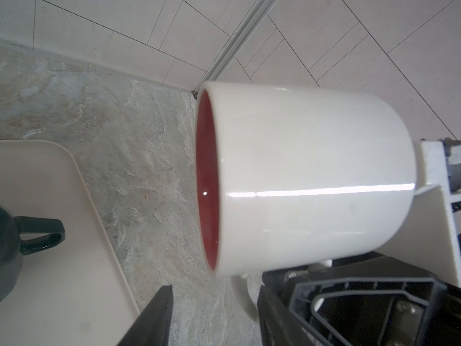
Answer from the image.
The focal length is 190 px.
Right now, the white mug at (306,174) is seven centimetres from the gripper tips.
With respect to the gripper tips, the lateral displacement of the black mug at (1,248) is fifteen centimetres left.
Along the camera's viewing axis, the black mug at (1,248) is fourteen centimetres out.
